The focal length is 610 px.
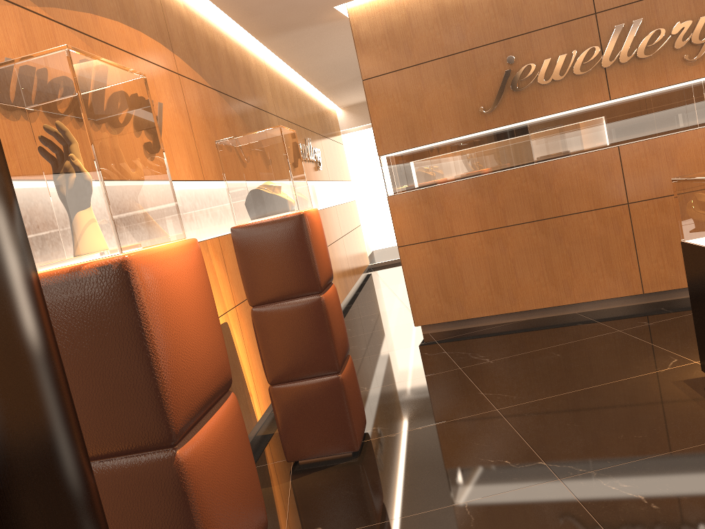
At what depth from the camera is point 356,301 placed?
9.10 meters

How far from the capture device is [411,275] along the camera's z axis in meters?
6.13

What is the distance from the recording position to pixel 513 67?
5512 mm

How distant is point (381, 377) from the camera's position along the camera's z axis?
5.12 meters

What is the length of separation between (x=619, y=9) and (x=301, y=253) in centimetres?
371

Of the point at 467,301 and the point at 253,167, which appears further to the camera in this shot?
the point at 467,301

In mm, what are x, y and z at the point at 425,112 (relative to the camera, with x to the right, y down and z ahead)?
(698, -1445, 5813)

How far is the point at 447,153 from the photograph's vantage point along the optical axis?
582cm

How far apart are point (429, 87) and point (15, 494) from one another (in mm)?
5837

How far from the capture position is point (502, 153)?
18.6ft

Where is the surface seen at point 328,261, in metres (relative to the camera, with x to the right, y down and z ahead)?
(-0.15, -0.02, 3.79)

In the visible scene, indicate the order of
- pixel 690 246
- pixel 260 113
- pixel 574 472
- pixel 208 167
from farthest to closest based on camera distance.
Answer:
pixel 260 113, pixel 208 167, pixel 690 246, pixel 574 472

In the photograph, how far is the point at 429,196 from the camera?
5939mm

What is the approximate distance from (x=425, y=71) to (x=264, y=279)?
314 cm

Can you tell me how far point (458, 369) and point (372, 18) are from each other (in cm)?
338

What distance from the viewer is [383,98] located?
233 inches

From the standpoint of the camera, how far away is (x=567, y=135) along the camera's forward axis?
548 cm

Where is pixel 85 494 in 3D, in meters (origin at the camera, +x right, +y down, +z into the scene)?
(-0.16, 0.13, 0.36)

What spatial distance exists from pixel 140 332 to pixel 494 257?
15.7ft

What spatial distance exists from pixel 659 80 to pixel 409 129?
86.0 inches

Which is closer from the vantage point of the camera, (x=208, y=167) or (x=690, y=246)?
(x=690, y=246)

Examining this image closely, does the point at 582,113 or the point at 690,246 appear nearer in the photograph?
the point at 690,246

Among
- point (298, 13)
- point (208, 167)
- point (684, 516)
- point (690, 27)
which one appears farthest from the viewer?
point (298, 13)
